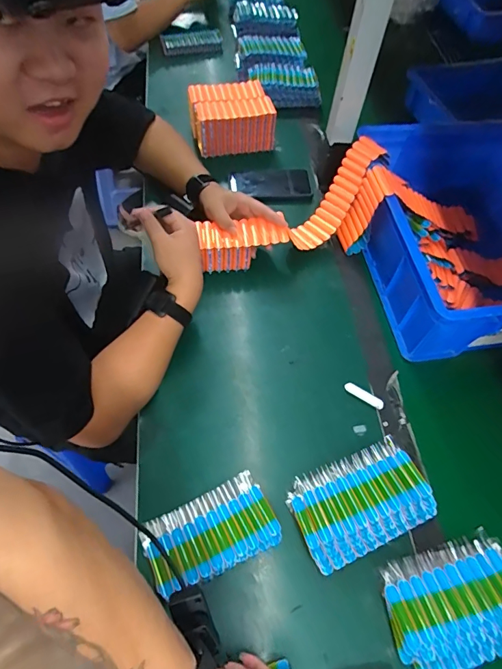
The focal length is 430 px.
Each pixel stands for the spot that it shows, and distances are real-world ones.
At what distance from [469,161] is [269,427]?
61.3 centimetres

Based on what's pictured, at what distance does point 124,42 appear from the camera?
112.3cm

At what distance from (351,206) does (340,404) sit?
0.35 metres

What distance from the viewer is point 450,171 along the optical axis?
81.0cm

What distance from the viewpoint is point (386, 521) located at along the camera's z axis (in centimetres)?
52.4

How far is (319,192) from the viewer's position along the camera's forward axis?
857 millimetres

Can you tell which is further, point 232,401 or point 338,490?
point 232,401

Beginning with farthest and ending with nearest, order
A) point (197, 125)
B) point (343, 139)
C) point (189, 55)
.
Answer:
point (189, 55) > point (197, 125) > point (343, 139)

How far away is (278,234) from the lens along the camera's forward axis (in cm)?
72.4

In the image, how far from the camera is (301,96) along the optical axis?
3.222 ft

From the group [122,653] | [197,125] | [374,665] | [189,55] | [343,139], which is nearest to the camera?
[122,653]

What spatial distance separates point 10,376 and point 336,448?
527 mm

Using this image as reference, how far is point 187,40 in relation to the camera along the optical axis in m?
1.05

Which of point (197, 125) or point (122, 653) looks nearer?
point (122, 653)

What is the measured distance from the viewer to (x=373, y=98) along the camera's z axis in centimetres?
139.4

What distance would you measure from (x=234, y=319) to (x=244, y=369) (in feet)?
0.30

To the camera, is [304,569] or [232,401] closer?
[304,569]

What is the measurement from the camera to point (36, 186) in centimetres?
57.5

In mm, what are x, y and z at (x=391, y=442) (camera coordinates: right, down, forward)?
(196, 150, 596)

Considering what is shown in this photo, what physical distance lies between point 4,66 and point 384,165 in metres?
0.56

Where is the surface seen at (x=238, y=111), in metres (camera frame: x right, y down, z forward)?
(-0.025, -0.446, 0.856)

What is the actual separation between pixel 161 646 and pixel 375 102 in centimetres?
155.6

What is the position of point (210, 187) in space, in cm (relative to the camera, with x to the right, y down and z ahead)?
(-7.0, -26.0, 75.5)
